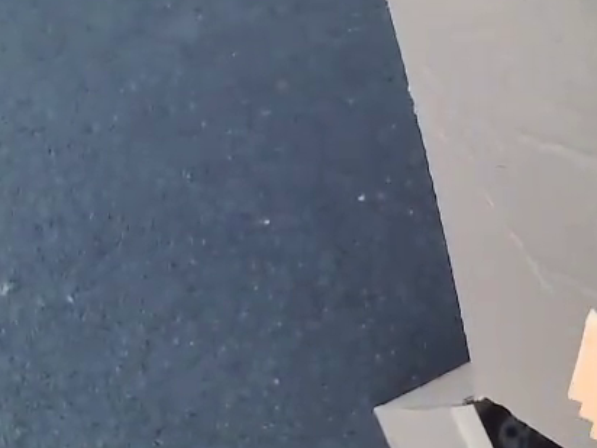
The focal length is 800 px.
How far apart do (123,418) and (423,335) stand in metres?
0.107

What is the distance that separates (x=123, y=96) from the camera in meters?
0.281

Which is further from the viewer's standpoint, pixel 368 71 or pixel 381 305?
pixel 368 71

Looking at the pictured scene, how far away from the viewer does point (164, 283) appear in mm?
268

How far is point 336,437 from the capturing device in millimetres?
263

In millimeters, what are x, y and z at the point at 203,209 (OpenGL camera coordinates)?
(-33, 5, -276)

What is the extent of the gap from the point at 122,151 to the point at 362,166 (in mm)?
86

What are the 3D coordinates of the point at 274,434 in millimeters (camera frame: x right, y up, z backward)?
(-8, -71, -261)

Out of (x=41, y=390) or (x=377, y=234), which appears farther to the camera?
(x=377, y=234)

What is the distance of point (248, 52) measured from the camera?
0.958 feet

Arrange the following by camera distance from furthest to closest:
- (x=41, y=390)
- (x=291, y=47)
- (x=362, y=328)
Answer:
(x=291, y=47) > (x=362, y=328) > (x=41, y=390)

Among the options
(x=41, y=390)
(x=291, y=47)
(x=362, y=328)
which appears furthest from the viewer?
(x=291, y=47)

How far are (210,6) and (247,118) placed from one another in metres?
0.048

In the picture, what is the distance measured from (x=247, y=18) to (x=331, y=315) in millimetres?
115

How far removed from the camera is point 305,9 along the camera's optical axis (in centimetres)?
30.0

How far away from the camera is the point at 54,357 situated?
25.6 centimetres

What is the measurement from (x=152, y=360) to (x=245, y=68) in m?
0.111

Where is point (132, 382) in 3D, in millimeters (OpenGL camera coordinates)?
(-55, -53, -258)

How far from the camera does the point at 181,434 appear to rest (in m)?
0.256

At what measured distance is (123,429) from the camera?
0.254m

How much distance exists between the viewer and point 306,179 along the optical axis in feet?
0.930

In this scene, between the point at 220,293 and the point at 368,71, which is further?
the point at 368,71

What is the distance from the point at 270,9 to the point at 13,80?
0.332ft
